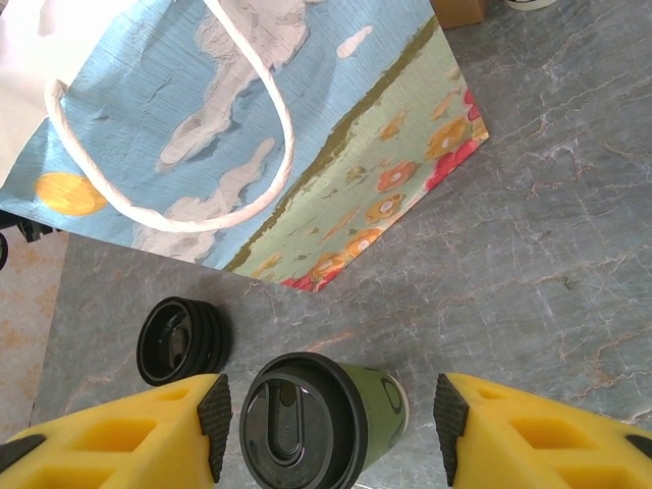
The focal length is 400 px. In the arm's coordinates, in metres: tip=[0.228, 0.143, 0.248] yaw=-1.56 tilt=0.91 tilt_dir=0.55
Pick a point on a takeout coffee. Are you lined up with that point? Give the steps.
Takeout coffee: pixel (307, 433)
Spot straight below the gripper: (514, 370)
Error right in the picture ≈ -0.092 m
Error up in the picture ≈ -0.033 m
Picture right, in the arm's axes = (cos(yaw), sin(yaw)) = (cos(-1.56), sin(-1.56)) = (0.011, -1.000)
Picture up, in the arm's axes = (-sin(yaw), cos(yaw)) = (1.000, 0.011)
Move = error right × picture right + error up × picture up = -0.092 × (0.011, -1.000) + (-0.033) × (1.000, 0.011) = (-0.034, 0.092) m
Target = tip + move = (0.228, 0.143) + (-0.034, 0.092) = (0.194, 0.235) m
Length of the move = √((-0.034)² + 0.092²) = 0.098 m
Lined up (within 0.02 m)? 0.098 ≥ 0.02, so no
